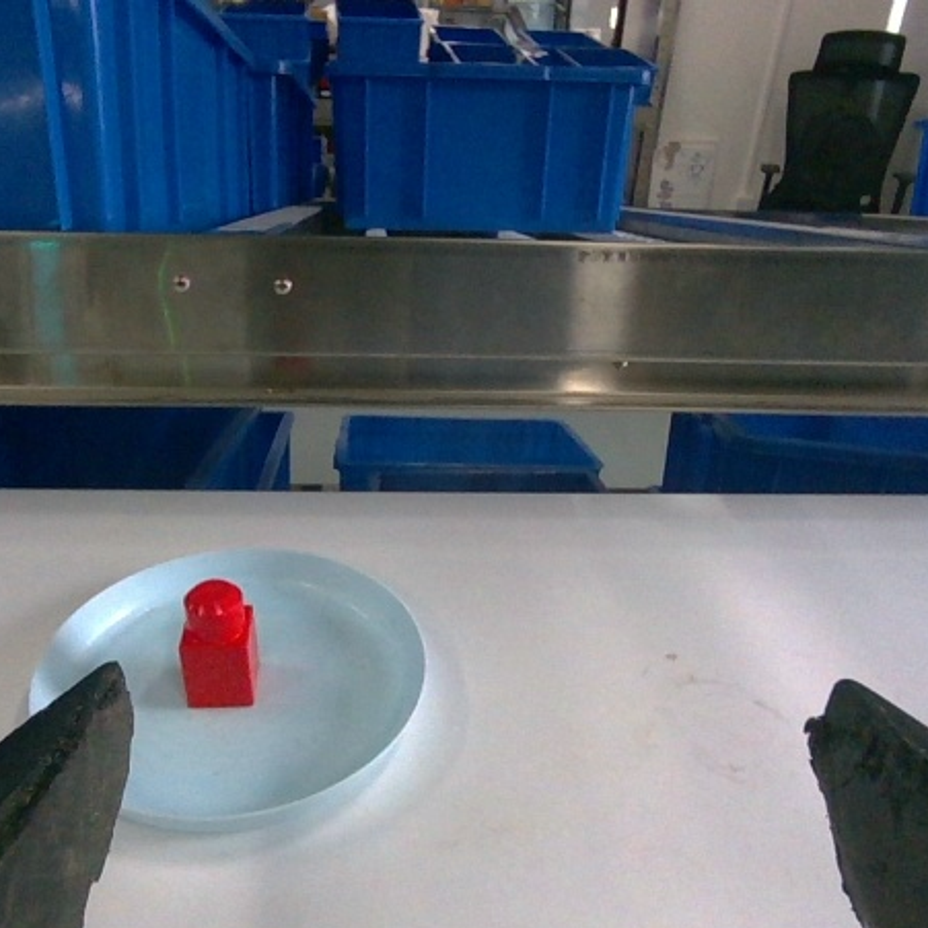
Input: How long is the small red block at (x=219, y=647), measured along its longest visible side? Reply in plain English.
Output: 6.1 centimetres or so.
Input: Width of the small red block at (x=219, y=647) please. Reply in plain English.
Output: Maybe 3.5 centimetres.
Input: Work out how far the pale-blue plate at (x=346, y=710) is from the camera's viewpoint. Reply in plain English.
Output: It's about 38.4 centimetres away.
